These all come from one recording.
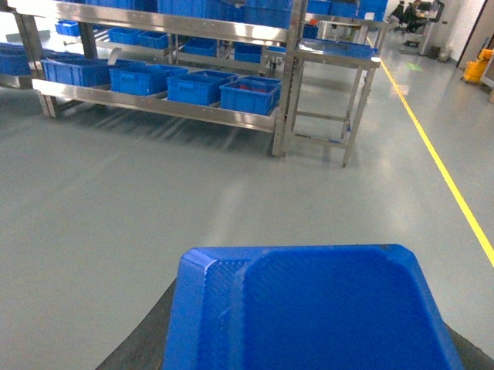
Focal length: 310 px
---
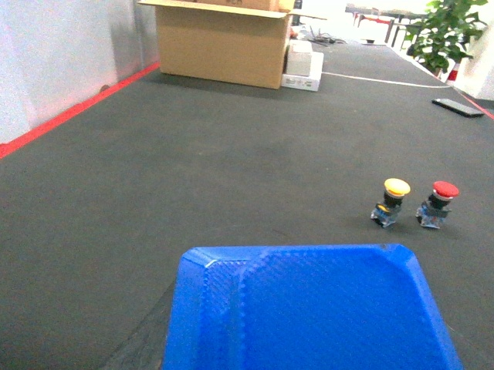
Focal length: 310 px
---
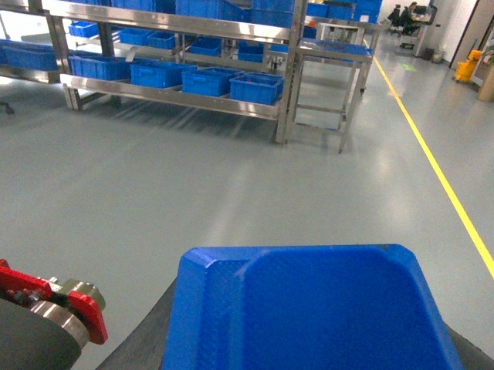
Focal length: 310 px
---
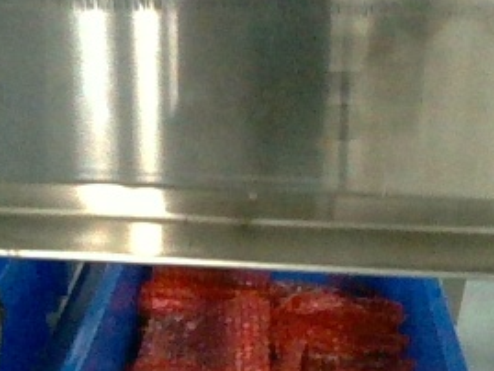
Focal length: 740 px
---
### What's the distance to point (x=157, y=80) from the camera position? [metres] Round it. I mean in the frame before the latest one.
~2.5 m

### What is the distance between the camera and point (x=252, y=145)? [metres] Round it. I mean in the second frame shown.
~0.8 m

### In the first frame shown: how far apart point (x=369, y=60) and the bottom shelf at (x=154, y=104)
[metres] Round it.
~1.5 m

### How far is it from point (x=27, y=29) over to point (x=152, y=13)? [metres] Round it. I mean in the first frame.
~1.1 m

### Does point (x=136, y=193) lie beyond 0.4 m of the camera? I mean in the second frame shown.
yes

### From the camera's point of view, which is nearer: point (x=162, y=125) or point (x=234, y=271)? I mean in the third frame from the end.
point (x=234, y=271)

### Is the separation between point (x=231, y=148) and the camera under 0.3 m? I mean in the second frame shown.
no

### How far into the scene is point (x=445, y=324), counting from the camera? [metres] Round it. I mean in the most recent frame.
~0.7 m

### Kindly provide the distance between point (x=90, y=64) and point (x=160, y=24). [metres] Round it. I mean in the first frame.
~0.9 m

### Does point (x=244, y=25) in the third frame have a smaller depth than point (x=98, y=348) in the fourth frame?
no

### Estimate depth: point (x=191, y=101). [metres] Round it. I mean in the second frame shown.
~1.0 m

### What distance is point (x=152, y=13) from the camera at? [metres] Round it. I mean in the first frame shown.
~1.9 m

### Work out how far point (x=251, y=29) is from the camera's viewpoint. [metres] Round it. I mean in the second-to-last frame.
~2.1 m

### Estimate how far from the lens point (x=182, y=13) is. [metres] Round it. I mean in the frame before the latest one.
~2.2 m

